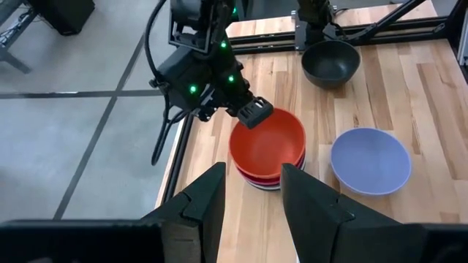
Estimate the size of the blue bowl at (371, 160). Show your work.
Real size ~ 14.2 cm
Edge pixels: (371, 128), (371, 194)
Apparent size = 194 - 128 = 66 px
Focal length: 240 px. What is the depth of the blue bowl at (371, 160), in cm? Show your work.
Distance = focal length * real size / apparent size = 240 * 14.2 / 66 = 51.6 cm
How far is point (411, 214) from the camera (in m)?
0.482
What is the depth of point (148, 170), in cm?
175.1
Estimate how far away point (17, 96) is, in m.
2.641
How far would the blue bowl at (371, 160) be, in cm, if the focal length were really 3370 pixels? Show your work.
Distance = focal length * real size / apparent size = 3370 * 14.2 / 66 = 725.1 cm
